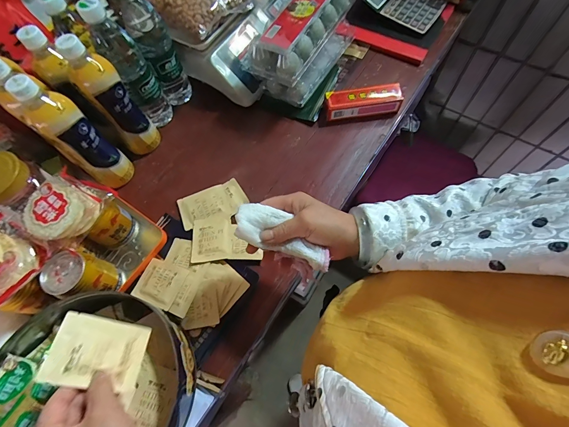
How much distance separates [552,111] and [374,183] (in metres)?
0.48

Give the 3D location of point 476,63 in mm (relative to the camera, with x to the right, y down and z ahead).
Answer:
(447, -351, 697)

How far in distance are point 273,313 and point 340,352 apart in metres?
0.21

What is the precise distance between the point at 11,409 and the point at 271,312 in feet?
1.02

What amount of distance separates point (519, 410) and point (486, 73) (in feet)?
2.63

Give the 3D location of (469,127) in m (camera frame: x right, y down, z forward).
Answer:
(0.524, -0.243, 0.845)

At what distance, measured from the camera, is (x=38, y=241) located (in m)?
0.37

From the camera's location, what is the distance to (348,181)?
0.51 metres

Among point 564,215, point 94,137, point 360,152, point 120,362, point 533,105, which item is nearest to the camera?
point 564,215

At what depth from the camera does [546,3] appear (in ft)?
1.92

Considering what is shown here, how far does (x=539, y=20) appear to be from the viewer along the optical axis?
2.076 ft

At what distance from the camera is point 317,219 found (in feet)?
1.03

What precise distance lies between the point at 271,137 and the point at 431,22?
33.3cm

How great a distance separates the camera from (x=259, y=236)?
323 mm

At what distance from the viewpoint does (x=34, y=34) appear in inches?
15.43

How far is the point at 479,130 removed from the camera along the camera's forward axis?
2.781ft

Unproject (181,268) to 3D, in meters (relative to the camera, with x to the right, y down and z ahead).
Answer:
(-0.151, 0.080, 0.438)

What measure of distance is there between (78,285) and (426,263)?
0.41m

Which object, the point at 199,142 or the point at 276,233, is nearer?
the point at 276,233

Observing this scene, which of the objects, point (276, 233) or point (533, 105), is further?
point (533, 105)

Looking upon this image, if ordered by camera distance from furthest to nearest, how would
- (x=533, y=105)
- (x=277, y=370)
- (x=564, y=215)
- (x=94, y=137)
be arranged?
(x=277, y=370), (x=533, y=105), (x=94, y=137), (x=564, y=215)

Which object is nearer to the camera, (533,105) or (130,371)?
(130,371)

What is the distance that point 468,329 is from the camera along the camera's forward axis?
183 millimetres
